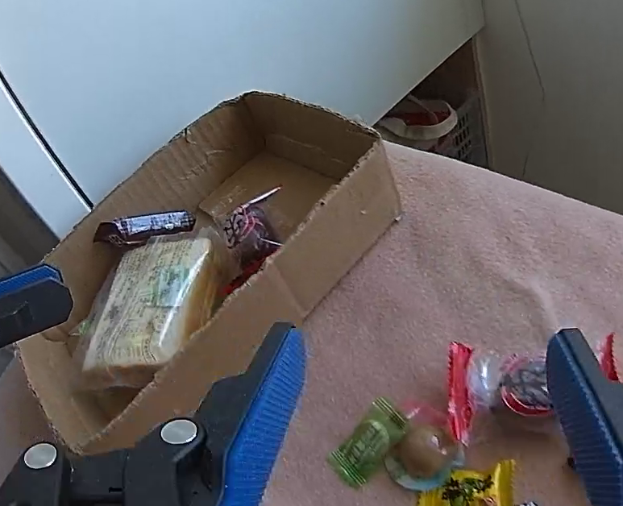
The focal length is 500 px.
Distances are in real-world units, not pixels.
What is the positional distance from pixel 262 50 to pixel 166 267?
0.854 ft

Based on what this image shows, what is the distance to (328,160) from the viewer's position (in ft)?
1.18

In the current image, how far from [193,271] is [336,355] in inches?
4.04

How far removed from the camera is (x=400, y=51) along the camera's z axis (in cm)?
60.0

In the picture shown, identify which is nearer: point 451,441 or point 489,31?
point 451,441

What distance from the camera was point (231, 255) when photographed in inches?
12.23

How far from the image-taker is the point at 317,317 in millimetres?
298

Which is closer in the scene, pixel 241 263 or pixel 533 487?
pixel 533 487

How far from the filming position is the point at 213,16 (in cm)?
41.4

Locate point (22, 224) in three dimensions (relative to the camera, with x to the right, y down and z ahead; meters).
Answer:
(-0.325, -0.023, 0.482)

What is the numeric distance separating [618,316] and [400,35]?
0.48m

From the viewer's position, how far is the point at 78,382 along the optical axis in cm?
29.1

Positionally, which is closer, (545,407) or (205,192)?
(545,407)

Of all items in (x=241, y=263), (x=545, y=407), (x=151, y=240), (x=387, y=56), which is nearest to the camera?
(x=545, y=407)

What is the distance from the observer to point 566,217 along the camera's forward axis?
273 mm

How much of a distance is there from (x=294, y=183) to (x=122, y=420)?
22.4 cm

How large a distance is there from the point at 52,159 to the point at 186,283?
0.18 m

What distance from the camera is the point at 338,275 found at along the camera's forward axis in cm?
30.3

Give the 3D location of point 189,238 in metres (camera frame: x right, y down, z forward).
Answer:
(-0.081, -0.009, 0.324)

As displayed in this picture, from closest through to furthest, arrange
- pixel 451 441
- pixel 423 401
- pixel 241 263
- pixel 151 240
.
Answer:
pixel 451 441 → pixel 423 401 → pixel 241 263 → pixel 151 240

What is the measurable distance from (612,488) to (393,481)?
173 mm

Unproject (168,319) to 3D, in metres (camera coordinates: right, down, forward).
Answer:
(-0.086, 0.040, 0.288)

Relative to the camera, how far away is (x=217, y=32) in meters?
0.42
